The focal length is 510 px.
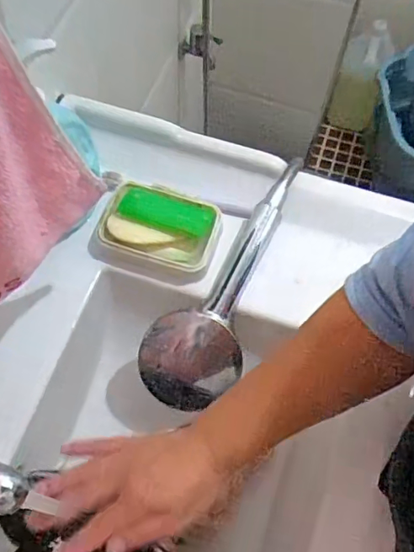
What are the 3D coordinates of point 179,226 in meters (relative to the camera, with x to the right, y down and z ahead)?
(-0.029, -0.052, 0.534)

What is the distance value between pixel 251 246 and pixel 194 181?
0.397 ft

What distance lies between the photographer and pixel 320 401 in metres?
0.405

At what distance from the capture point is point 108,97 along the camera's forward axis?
1.278 meters

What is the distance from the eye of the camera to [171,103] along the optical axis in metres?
1.295

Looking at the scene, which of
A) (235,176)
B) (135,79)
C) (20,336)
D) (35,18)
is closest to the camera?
(20,336)

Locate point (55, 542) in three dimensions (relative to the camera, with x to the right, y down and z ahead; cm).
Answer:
(-12.2, 21.4, 40.3)

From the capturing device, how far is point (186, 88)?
124.4 centimetres

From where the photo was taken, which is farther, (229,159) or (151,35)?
(151,35)

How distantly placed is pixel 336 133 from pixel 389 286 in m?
1.399

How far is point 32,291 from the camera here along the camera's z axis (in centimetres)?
54.1

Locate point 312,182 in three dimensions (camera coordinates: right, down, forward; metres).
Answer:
(0.118, -0.105, 0.577)

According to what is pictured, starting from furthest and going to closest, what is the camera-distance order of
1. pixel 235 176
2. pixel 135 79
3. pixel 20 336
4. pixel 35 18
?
pixel 135 79
pixel 35 18
pixel 235 176
pixel 20 336

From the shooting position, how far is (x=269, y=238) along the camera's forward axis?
1.785 ft

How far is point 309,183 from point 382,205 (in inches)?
3.33

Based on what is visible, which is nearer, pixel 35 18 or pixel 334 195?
pixel 334 195

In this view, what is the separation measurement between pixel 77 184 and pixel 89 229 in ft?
0.603

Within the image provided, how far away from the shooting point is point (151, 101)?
1.289 meters

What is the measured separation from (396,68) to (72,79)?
0.842 metres

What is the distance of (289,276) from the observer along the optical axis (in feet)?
1.817

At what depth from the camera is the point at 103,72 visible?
1203 mm

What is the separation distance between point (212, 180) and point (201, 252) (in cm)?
10.7

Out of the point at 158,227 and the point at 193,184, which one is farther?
the point at 193,184
